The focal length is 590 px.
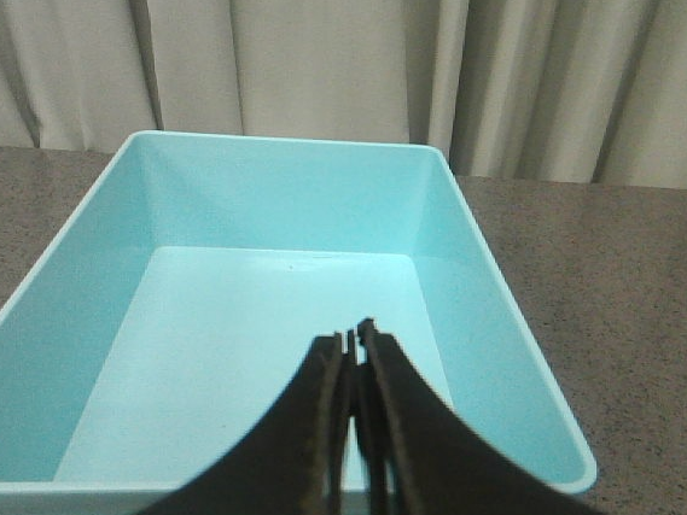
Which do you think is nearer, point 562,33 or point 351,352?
point 351,352

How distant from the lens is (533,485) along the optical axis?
0.223 feet

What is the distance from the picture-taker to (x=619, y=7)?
585mm

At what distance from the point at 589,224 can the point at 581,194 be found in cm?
7.2

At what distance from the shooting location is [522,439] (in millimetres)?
264

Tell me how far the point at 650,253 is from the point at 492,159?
203 mm

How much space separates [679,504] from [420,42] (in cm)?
47.0

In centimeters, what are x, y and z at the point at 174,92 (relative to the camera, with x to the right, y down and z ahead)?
(-17.4, -17.1, 61.1)

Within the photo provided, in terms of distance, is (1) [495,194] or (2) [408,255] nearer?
(2) [408,255]

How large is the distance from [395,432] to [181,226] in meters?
0.44

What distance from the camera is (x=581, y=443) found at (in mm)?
222

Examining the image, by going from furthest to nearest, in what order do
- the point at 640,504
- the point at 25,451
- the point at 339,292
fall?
the point at 339,292 > the point at 640,504 > the point at 25,451

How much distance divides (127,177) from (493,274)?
0.879 feet

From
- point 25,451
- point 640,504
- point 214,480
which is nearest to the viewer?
point 214,480

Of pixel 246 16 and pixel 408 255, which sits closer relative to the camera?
pixel 408 255

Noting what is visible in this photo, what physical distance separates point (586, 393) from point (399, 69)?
1.226ft

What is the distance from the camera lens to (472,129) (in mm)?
673

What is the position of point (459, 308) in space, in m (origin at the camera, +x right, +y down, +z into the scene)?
(0.072, 0.032, 0.369)

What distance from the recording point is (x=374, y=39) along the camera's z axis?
0.59m

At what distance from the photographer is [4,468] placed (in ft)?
0.86

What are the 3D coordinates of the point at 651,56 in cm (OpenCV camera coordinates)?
(33.4, -21.9, 63.5)

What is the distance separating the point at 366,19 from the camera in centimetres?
58.3

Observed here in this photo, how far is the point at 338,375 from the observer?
10.4 centimetres
